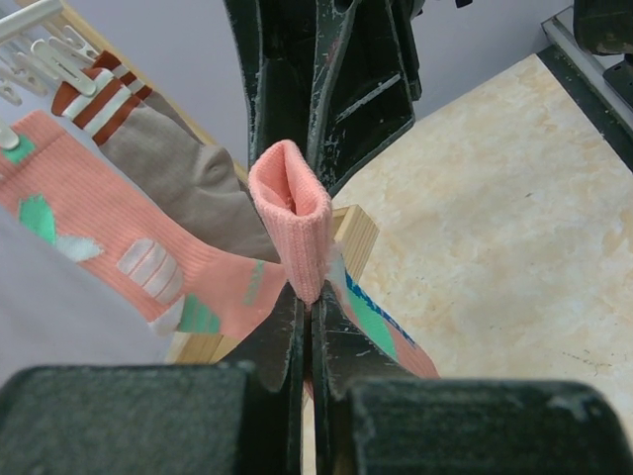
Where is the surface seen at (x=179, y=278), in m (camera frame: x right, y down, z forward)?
(-0.124, 0.037, 0.384)

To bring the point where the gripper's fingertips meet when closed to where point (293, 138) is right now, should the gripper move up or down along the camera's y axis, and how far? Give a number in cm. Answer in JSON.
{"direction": "up", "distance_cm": 6.4}

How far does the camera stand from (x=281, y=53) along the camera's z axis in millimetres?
192

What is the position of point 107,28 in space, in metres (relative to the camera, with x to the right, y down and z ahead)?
(-0.362, -0.362, 0.727)

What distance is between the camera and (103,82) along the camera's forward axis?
376 millimetres

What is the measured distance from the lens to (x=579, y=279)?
35.5 cm

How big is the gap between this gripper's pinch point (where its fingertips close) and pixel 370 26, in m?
0.117

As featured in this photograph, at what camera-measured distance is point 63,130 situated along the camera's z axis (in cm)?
34.6

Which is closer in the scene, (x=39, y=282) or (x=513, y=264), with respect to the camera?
(x=513, y=264)

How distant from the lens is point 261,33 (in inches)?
7.15

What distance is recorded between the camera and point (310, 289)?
123 millimetres

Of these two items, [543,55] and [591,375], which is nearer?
[591,375]

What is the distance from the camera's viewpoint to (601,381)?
11.70 inches

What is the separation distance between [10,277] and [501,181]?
0.680 meters

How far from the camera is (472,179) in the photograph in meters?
0.524

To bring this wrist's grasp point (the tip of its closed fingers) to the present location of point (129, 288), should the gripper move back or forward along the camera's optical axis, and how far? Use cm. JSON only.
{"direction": "forward", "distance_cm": 20.2}

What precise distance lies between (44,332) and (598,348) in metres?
0.679

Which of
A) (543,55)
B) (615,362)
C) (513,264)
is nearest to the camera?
(615,362)

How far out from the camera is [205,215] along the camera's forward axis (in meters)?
0.426

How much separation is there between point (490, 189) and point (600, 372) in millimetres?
244

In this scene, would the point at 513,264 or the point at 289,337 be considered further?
the point at 513,264

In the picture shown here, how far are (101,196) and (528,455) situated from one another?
1.258 feet

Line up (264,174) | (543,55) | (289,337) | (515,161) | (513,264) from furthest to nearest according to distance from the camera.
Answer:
(543,55) → (515,161) → (513,264) → (264,174) → (289,337)

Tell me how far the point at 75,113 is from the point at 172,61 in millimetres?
456

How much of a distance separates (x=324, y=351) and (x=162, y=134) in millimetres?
367

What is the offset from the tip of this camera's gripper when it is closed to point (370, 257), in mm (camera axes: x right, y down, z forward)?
(71, 7, 404)

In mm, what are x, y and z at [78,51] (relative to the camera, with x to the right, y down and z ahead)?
(-210, -164, 371)
